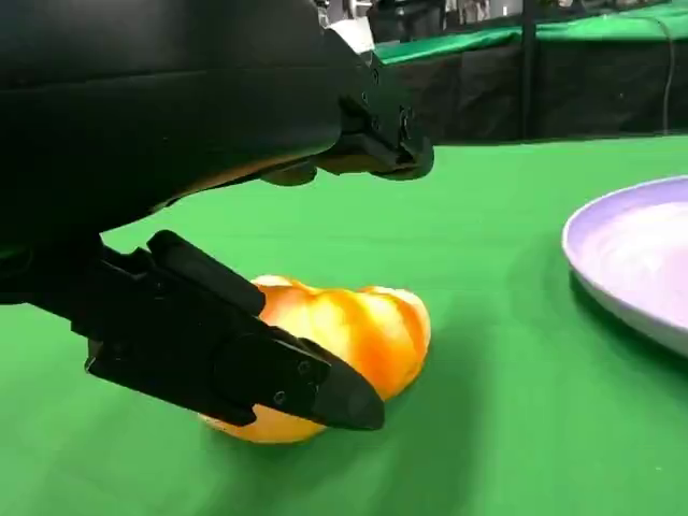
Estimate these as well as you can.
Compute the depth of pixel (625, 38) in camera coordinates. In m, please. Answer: ~0.740m.
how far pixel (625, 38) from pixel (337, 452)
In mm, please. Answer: ~895mm.
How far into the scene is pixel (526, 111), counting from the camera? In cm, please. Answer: ~80.7cm.
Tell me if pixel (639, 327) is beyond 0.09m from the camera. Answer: Yes.
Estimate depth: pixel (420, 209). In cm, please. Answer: ~35.7cm.
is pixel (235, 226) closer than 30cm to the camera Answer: No.
